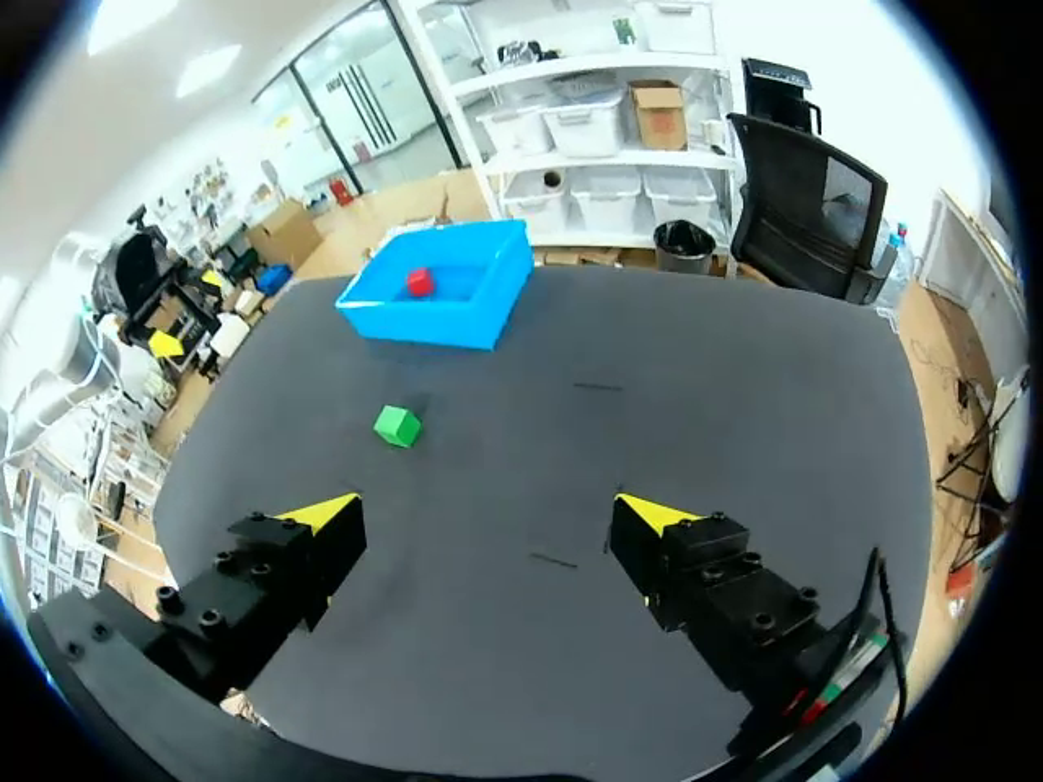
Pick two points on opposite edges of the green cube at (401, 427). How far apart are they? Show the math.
Real span ≈ 4.4 cm
Edges: (378, 416), (418, 436)
Span in the image = √((418 − 378)² + (436 − 416)²) = 45 px
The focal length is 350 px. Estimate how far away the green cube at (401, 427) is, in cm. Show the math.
Distance = focal length × real span / span in the image = 350 × 4.4 / 45 = 34.2 cm
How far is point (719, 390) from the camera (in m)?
0.269
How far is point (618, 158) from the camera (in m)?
1.062
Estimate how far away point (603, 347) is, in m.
0.338
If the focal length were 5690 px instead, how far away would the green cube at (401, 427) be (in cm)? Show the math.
Distance = focal length × real span / span in the image = 5690 × 4.4 / 45 = 556.4 cm
